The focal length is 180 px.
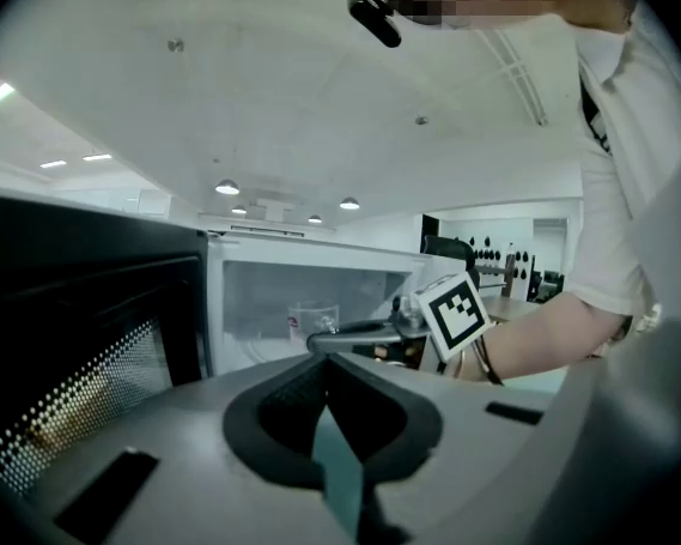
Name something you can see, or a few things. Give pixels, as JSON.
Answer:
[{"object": "cup", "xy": [312, 319]}, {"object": "dark door window", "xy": [67, 352]}]

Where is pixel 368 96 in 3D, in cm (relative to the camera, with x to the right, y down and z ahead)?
(49.4, -286.6, 219.3)

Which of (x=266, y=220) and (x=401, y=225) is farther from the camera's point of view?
(x=266, y=220)

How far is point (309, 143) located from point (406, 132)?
6.967 ft

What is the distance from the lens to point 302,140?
340.3 centimetres

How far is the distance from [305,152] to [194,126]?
256.4 cm

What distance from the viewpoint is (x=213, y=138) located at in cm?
275.8

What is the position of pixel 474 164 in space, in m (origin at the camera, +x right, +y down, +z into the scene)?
(2.585, -2.008, 2.678)

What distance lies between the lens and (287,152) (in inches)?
149.23

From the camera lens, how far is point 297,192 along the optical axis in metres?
5.95

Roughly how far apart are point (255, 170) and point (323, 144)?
88.56 inches

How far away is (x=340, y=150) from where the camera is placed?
3.75m

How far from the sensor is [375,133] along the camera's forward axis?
3.12 metres

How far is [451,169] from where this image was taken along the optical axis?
3082mm

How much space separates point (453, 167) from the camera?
3.05 meters

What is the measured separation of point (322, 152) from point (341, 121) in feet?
3.63

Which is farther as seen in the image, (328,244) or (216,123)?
(216,123)

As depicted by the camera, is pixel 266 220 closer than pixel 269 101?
No
